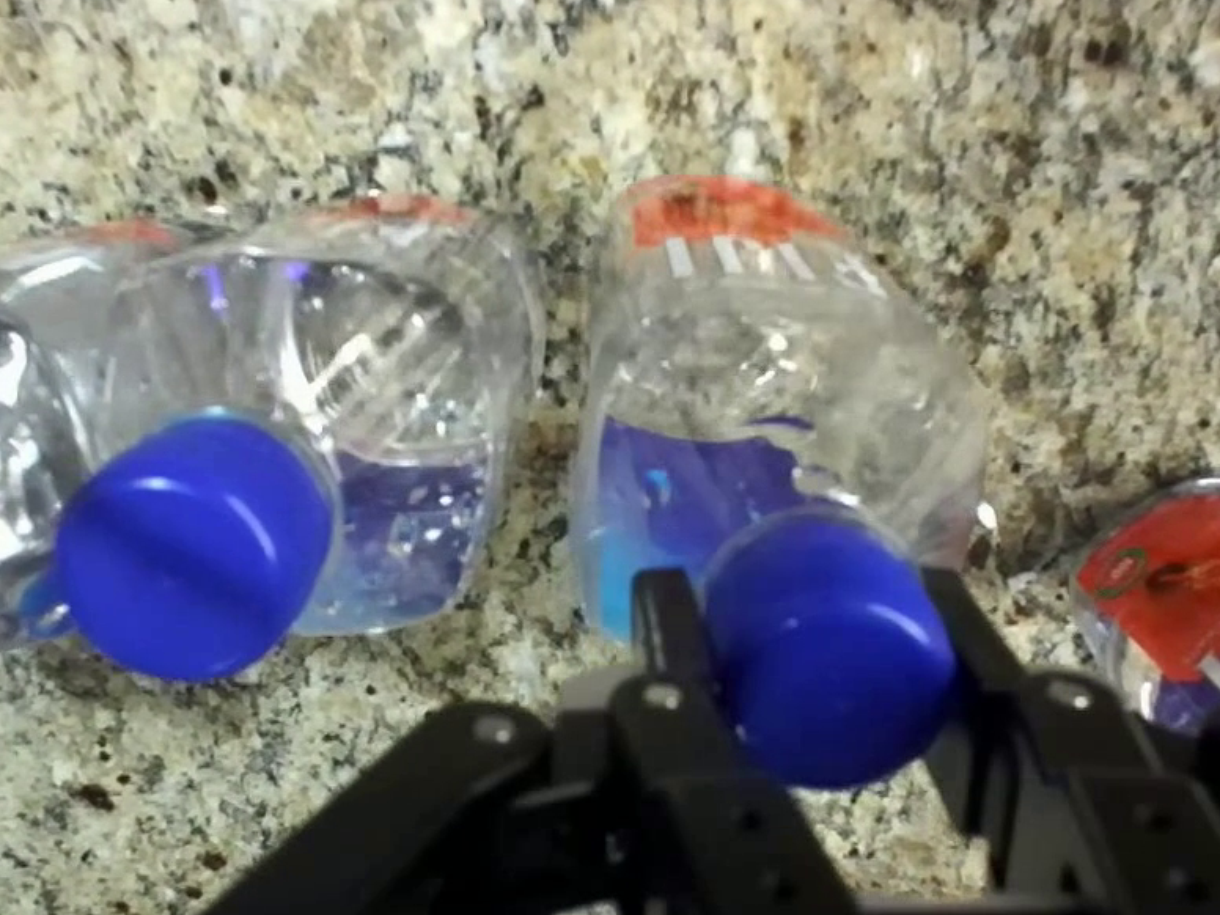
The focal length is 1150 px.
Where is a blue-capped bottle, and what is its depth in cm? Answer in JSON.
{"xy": [775, 474], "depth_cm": 18.1}
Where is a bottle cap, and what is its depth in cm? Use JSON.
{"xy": [832, 646], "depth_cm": 14.0}
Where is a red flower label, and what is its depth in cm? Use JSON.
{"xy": [1181, 573], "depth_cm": 27.3}
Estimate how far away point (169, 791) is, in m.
0.363
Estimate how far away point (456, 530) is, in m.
0.189
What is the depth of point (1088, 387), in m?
0.307
